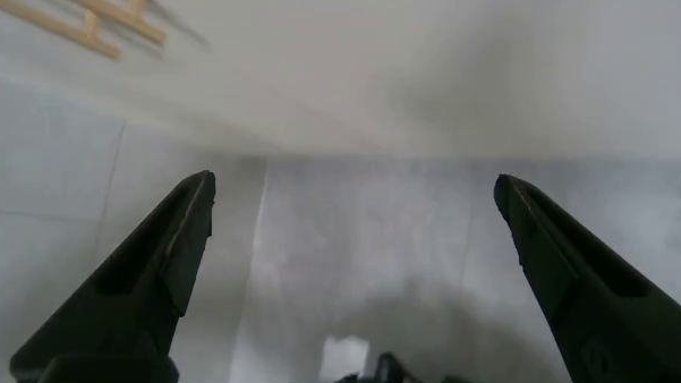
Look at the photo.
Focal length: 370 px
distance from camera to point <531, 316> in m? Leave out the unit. 0.61
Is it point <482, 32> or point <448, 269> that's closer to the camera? point <482, 32>
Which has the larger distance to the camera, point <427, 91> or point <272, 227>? point <272, 227>
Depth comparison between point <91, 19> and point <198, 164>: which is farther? point <198, 164>
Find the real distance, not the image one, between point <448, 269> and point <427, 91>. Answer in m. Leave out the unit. 0.43
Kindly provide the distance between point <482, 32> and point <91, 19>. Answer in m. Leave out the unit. 0.32
